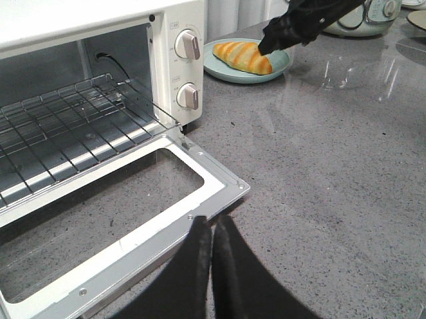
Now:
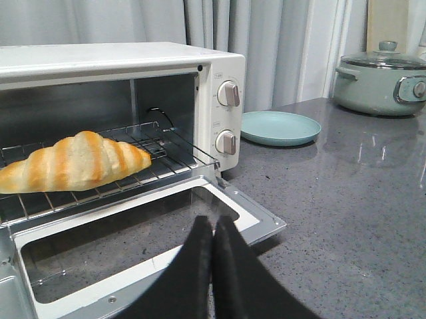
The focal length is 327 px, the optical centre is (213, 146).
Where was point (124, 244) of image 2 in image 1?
[90, 216]
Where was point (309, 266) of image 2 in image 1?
[271, 224]
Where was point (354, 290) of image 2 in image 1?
[311, 245]
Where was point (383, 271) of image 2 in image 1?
[338, 223]
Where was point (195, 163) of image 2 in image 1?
[156, 121]
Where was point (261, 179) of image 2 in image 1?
[226, 127]
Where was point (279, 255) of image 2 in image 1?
[243, 214]
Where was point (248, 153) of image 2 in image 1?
[212, 93]
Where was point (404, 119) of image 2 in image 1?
[371, 40]
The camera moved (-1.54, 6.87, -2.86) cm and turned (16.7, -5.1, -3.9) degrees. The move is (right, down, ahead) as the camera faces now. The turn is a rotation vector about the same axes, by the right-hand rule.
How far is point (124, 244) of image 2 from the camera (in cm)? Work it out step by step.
In image 1: (90, 216)
Lens distortion: small
Without the rotation = (90, 216) rotated by (-16.7, 5.1, 3.9) degrees = (103, 313)
Parallax in y = 313 - 244 = 69 px
Pixels from centre = 313 - 146 = 167 px
Depth = (focal length * move down - pixels from centre * move ahead) / parallax = (327 * 6.87 - 167 * (-2.86)) / 69 = (2246.49 - (-477.62)) / 69 = 2724.11 / 69 = 39.5 cm
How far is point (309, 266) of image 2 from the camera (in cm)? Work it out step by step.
In image 1: (271, 224)
Lens distortion: small
Without the rotation = (271, 224) rotated by (-16.7, 5.1, 3.9) degrees = (301, 344)
Parallax in y = 344 - 266 = 78 px
Pixels from centre = 344 - 146 = 198 px
Depth = (focal length * move down - pixels from centre * move ahead) / parallax = (327 * 6.87 - 198 * (-2.86)) / 78 = (2246.49 - (-566.28)) / 78 = 2812.77 / 78 = 36.1 cm
